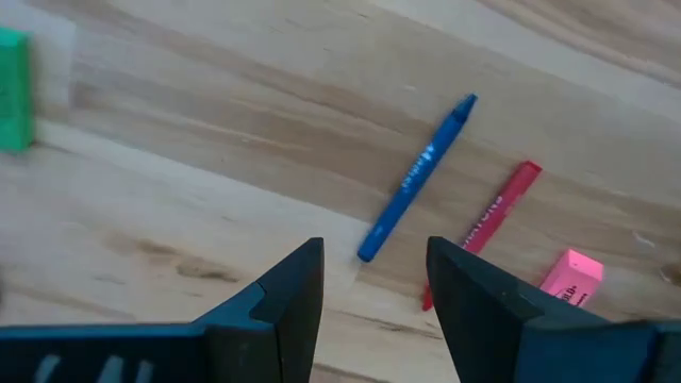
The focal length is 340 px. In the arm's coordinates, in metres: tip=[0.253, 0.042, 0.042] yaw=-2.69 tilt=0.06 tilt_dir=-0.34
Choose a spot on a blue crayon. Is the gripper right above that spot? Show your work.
Blue crayon: pixel (415, 180)
Going straight down, the gripper lands at: (375, 197)
Gap right in the picture ≈ 0.018 m
Gap up in the picture ≈ 0.009 m
Picture right, in the arm's axes = (cos(yaw), sin(yaw)) = (cos(-2.69), sin(-2.69)) = (-0.900, -0.436)
Picture up, in the arm's axes = (-sin(yaw), cos(yaw)) = (0.436, -0.900)
Move = gap right × picture right + gap up × picture up = 0.018 × (-0.900, -0.436) + 0.009 × (0.436, -0.900) = (-0.012, -0.016) m
Target = tip + move = (0.253, 0.042) + (-0.012, -0.016) = (0.241, 0.026) m
Distance to move = √((-0.012)² + (-0.016)²) = 0.02000 m
Lined up (within 0.02 m)? 0.02000 ≥ 0.02, so no
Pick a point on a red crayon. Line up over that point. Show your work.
Red crayon: pixel (528, 170)
Going straight down, the gripper lands at: (375, 197)
Gap right in the picture ≈ 0.068 m
Gap up in the picture ≈ 0.014 m
Picture right, in the arm's axes = (cos(yaw), sin(yaw)) = (cos(-2.69), sin(-2.69)) = (-0.900, -0.436)
Picture up, in the arm's axes = (-sin(yaw), cos(yaw)) = (0.436, -0.900)
Move = gap right × picture right + gap up × picture up = 0.068 × (-0.900, -0.436) + 0.014 × (0.436, -0.900) = (-0.055, -0.042) m
Target = tip + move = (0.253, 0.042) + (-0.055, -0.042) = (0.198, 0.000) m
Distance to move = √((-0.055)² + (-0.042)²) = 0.069 m
Already lined up (within 0.02 m)? 0.069 ≥ 0.02, so no
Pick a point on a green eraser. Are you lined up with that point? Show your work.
Green eraser: pixel (15, 70)
Going straight down, the gripper lands at: (375, 197)
Gap right in the picture ≈ -0.146 m
Gap up in the picture ≈ 0.055 m
Picture right, in the arm's axes = (cos(yaw), sin(yaw)) = (cos(-2.69), sin(-2.69)) = (-0.900, -0.436)
Picture up, in the arm's axes = (-sin(yaw), cos(yaw)) = (0.436, -0.900)
Move = gap right × picture right + gap up × picture up = -0.146 × (-0.900, -0.436) + 0.055 × (0.436, -0.900) = (0.155, 0.014) m
Target = tip + move = (0.253, 0.042) + (0.155, 0.014) = (0.408, 0.056) m
Distance to move = √(0.155² + 0.014²) = 0.156 m
Lined up (within 0.02 m)? 0.156 ≥ 0.02, so no
